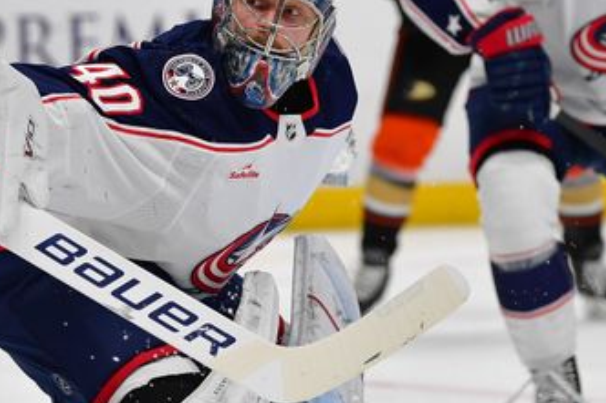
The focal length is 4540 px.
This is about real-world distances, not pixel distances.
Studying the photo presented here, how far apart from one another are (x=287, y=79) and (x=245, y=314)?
0.31 metres

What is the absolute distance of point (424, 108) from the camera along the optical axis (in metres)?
10.8

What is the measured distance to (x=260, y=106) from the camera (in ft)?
17.5

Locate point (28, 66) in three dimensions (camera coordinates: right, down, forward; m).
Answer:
(-0.31, -0.15, 5.17)

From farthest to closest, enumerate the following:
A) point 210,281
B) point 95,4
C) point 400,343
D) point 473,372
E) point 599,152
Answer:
point 95,4, point 473,372, point 599,152, point 210,281, point 400,343

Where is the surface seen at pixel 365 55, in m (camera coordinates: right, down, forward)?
(0.19, -0.45, 13.93)

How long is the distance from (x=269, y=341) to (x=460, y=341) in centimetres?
543

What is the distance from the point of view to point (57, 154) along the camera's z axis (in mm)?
5108

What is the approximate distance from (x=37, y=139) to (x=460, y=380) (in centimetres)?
444

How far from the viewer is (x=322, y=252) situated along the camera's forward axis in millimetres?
5819

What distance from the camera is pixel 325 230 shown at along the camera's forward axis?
1423 centimetres

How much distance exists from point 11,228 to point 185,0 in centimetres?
899

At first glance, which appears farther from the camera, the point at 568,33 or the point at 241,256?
the point at 568,33

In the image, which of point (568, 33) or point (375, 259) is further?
point (375, 259)

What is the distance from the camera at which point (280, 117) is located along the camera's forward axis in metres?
5.42

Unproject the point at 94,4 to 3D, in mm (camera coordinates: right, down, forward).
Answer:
(-629, -594, 13657)

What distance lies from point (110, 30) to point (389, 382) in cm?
461

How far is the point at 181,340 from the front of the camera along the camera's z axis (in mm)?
4790

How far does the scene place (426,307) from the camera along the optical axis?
464cm

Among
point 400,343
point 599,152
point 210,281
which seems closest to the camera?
point 400,343

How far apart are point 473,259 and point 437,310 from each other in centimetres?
809

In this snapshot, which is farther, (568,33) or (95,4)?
(95,4)

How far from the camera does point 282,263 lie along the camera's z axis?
12275 mm
